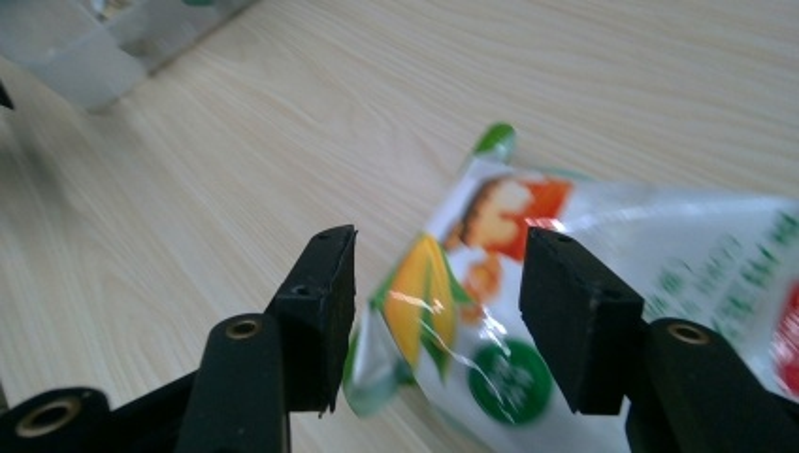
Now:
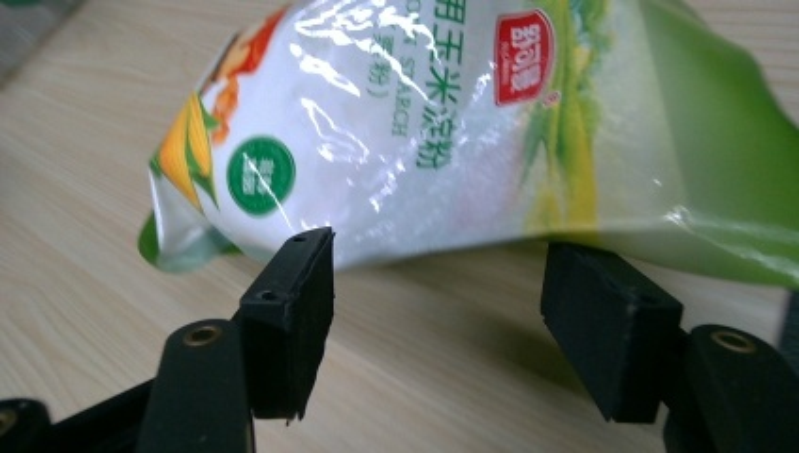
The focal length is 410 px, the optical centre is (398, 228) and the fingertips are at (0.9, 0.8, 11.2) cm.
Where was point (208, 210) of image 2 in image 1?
[426, 377]
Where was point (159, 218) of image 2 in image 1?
[360, 350]
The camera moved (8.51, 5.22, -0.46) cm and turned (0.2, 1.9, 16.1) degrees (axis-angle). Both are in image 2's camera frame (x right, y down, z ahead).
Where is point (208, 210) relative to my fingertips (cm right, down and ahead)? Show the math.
Same point in image 1: (426, 377)
Lens distortion: small
Without the rotation = (426, 377) rotated by (-0.2, -1.9, -16.1) degrees = (453, 366)
Parallax in x = 453 - 208 = 245 px
Pixels from centre = 453 - 398 = 55 px
Depth = (focal length · move right - pixels from centre · move ahead) / parallax = (410 · 8.51 - 55 · (-0.46)) / 245 = (3489.1 - (-25.3)) / 245 = 3514.4 / 245 = 14.3 cm
Right of the camera = (x - centre x) · depth / focal length = (208 - 398) · 14.3 / 410 = -6.6 cm
Down from the camera = (y - centre y) · depth / focal length = (210 - 228) · 14.3 / 410 = -0.6 cm
Offset = (right, down, depth) - fingertips = (-6.6, -0.6, 14.3) - (0.9, 0.8, 11.2) = (-7.5, -1.4, 3.1) cm
Between the fingers? no
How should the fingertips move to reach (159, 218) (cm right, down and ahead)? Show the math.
Same point in image 1: (360, 350)
Lens distortion: small
Without the rotation = (360, 350) rotated by (-0.2, -1.9, -16.1) degrees = (382, 359)
Parallax in x = 382 - 159 = 223 px
Pixels from centre = 382 - 398 = -16 px
Depth = (focal length · move right - pixels from centre · move ahead) / parallax = (410 · 8.51 - (-16) · (-0.46)) / 223 = (3489.1 - 7.36) / 223 = 3481.74 / 223 = 15.6 cm
Right of the camera = (x - centre x) · depth / focal length = (159 - 398) · 15.6 / 410 = -9.1 cm
Down from the camera = (y - centre y) · depth / focal length = (218 - 228) · 15.6 / 410 = -0.4 cm
Offset = (right, down, depth) - fingertips = (-9.1, -0.4, 15.6) - (0.9, 0.8, 11.2) = (-10.0, -1.2, 4.4) cm
Between the fingers? no
